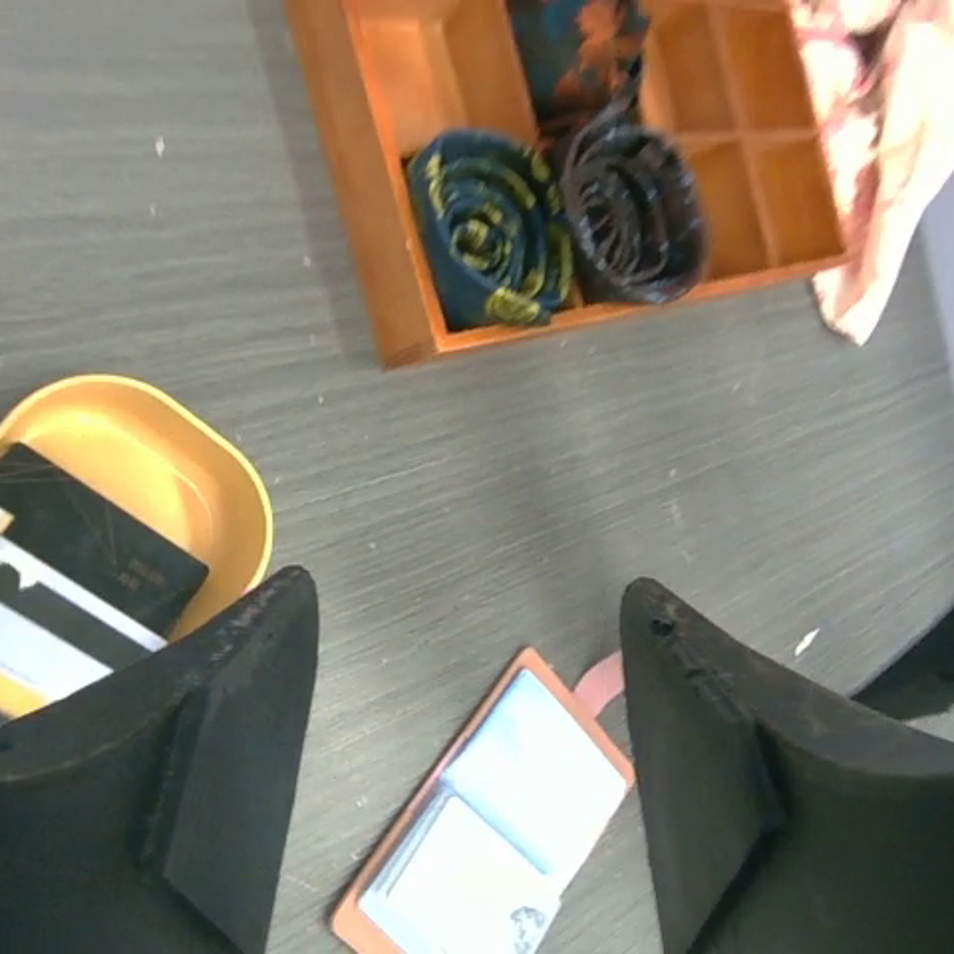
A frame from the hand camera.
**Question:** The tray at (102, 422) right or left of gripper?
**Answer:** Left.

**Question:** Say right or left: which way should the black VIP credit card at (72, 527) move to be centred horizontally in this photo?
**Answer:** Right.

